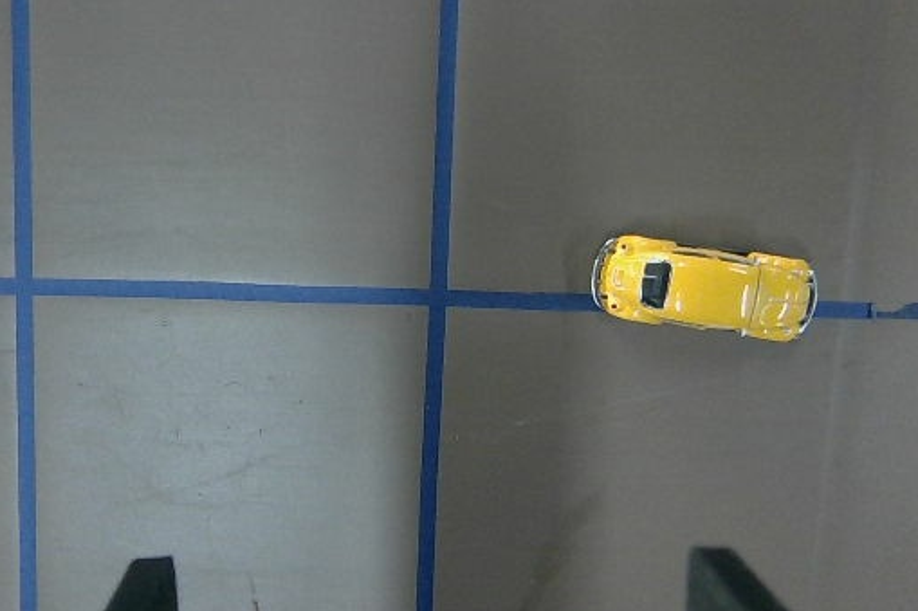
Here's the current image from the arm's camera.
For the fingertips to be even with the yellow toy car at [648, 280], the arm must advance 301 millimeters.
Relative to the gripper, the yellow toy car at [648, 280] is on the right.
